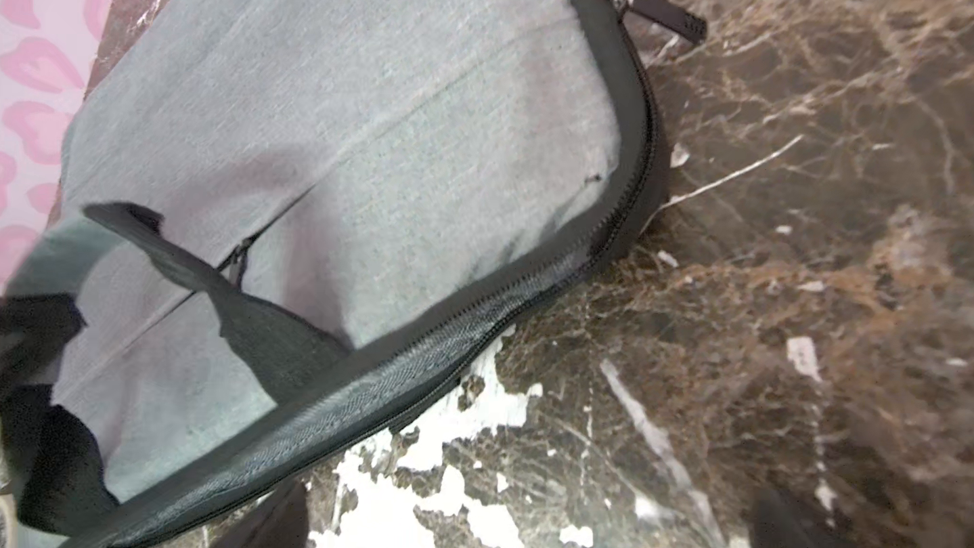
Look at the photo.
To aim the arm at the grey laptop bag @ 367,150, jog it 0.060 m to the left and 0.043 m up.
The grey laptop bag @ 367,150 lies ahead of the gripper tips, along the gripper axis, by 0.101 m.
